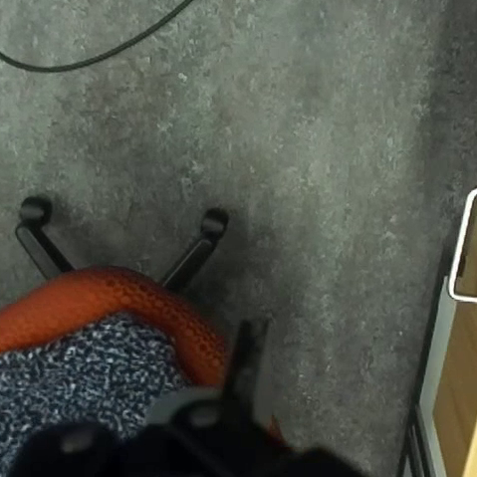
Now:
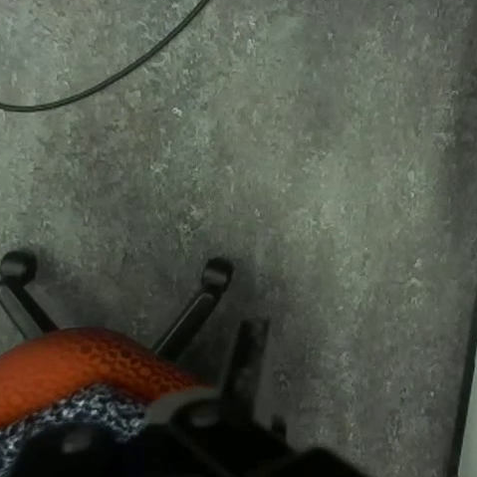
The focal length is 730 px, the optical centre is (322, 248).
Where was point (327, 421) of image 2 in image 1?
[307, 355]
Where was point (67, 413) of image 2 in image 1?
[96, 334]
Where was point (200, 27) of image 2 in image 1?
[205, 2]
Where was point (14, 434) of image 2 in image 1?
[52, 350]
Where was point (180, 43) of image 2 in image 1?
[187, 15]
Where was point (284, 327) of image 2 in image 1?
[272, 272]
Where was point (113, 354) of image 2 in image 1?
[133, 288]
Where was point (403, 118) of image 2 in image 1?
[385, 89]
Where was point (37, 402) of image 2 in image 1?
[70, 326]
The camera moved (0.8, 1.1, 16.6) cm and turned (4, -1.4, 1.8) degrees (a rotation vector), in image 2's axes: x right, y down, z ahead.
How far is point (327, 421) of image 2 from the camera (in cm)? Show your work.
Match in image 1: (307, 355)
Lens distortion: small
Corrected for the turn = (307, 355) rotated by (-4, 1.4, -1.8) degrees = (329, 408)
Disparity in y = 408 - 421 = -13 px
Pixels from centre = 408 - 248 = 160 px
Depth = (focal length · move down - pixels from centre · move ahead) / disparity = (730 · 1.1 - 160 · 16.6) / (-13) = (803 - 2656) / (-13) = -1853 / (-13) = 142.5 cm
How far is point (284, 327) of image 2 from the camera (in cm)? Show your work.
Match in image 1: (272, 272)
Lens distortion: small
Corrected for the turn = (272, 272) rotated by (-4, 1.4, -1.8) degrees = (291, 324)
Disparity in x = 291 - 284 = 7 px, too small to triangulate
Depth by eye ≈ 136.9 cm
